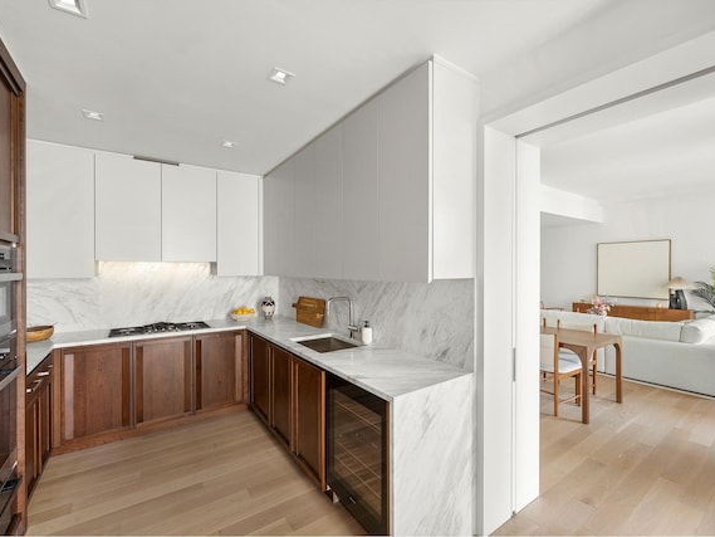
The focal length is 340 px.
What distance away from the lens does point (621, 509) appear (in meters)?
2.06

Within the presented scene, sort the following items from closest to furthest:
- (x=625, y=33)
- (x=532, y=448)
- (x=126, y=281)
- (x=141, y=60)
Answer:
1. (x=625, y=33)
2. (x=141, y=60)
3. (x=532, y=448)
4. (x=126, y=281)

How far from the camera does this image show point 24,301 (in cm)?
171

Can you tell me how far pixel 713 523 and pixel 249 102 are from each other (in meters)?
3.57

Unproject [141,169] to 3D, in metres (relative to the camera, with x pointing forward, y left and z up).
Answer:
(3.00, 1.94, 0.89)

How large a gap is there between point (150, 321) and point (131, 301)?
0.85 feet

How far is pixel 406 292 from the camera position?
2381 millimetres

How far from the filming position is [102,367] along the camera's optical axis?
2.62m

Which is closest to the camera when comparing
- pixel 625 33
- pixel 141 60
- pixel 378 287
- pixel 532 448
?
pixel 625 33

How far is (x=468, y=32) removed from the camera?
1504 millimetres

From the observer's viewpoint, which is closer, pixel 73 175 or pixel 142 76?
pixel 142 76

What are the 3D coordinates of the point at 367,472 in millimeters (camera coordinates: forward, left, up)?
(1790, -49, -1059)

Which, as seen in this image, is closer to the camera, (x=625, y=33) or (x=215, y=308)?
(x=625, y=33)

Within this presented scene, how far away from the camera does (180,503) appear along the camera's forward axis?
202 cm

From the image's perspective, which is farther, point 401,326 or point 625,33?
point 401,326

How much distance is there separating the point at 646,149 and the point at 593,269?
4.05 metres

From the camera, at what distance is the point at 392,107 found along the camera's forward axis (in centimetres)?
187

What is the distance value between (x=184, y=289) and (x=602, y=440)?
401 cm

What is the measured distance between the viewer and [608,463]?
253 centimetres

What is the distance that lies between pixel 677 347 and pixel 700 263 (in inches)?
115

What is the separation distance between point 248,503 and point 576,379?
341 cm

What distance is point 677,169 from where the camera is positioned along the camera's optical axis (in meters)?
4.33

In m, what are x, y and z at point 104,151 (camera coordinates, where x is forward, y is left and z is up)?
(2.84, 2.15, 0.99)
